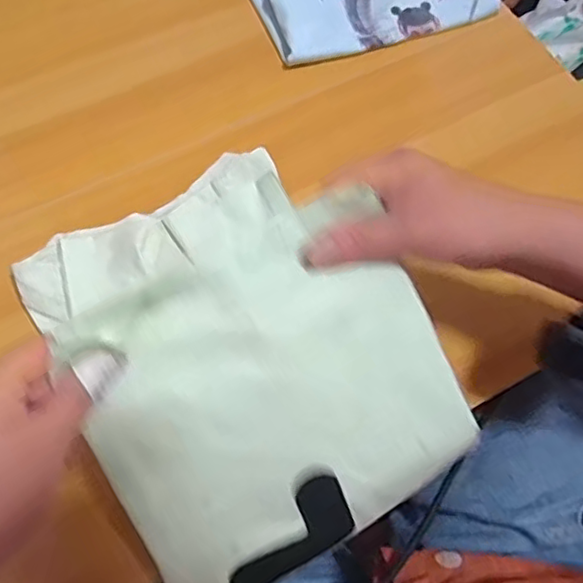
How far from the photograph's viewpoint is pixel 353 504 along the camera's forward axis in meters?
0.387

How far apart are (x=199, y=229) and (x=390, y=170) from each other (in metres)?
0.195

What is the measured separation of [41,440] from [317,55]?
0.412 meters

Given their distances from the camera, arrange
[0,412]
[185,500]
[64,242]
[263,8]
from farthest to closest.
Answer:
1. [263,8]
2. [64,242]
3. [185,500]
4. [0,412]

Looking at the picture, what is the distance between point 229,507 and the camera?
1.243ft

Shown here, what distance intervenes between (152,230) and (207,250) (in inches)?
1.85

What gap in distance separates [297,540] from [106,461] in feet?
0.406

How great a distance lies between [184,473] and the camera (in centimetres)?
36.9

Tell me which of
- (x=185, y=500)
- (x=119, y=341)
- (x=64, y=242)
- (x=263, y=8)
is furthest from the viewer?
(x=263, y=8)

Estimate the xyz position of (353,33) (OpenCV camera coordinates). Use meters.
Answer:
(0.059, -0.245, 0.571)

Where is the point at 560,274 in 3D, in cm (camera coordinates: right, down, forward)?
(15.0, -1.0, 35.6)

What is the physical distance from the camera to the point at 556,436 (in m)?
0.489

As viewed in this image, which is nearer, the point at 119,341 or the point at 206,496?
the point at 119,341

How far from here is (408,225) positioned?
0.353m

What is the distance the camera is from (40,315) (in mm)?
463

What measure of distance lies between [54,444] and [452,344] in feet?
0.963

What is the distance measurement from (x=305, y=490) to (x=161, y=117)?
39.8cm

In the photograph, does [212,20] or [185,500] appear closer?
[185,500]

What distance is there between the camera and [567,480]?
47.7cm

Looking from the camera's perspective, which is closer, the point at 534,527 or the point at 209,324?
the point at 209,324

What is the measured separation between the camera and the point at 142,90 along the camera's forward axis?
60.4cm

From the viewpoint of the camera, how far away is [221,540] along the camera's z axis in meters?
0.382

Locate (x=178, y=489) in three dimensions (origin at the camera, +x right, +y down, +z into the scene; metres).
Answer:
(-0.065, 0.112, 0.370)
